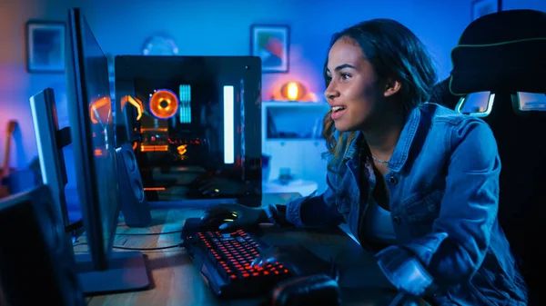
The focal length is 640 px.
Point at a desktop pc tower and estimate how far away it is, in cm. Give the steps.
Position in the image: (193, 126)
Edge pixels: (135, 55), (257, 204)
Apparent size = √((257 - 135)² + (204 - 55)²) = 193 px
True size ≈ 61.8 cm
Depth = focal length × true size / apparent size = 640 × 61.8 / 193 = 204.9 cm
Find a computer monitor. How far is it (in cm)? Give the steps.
Position in the image: (96, 163)
Edge pixels: (75, 8), (113, 289)
Apparent size = √((113 - 75)² + (289 - 8)²) = 284 px
True size ≈ 52.8 cm
Depth = focal length × true size / apparent size = 640 × 52.8 / 284 = 119.0 cm
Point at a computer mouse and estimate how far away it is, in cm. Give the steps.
Position in the image: (217, 218)
Edge pixels: (200, 223), (236, 213)
Apparent size = √((236 - 200)² + (223 - 213)²) = 37 px
True size ≈ 9.8 cm
Depth = focal length × true size / apparent size = 640 × 9.8 / 37 = 169.5 cm
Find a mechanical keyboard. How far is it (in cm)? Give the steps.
Position in the image: (230, 261)
Edge pixels: (182, 233), (274, 285)
Apparent size = √((274 - 182)² + (285 - 233)²) = 106 px
True size ≈ 22.3 cm
Depth = focal length × true size / apparent size = 640 × 22.3 / 106 = 134.6 cm
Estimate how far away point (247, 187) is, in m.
2.092
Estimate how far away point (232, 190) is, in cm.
209.1
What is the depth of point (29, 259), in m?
0.951
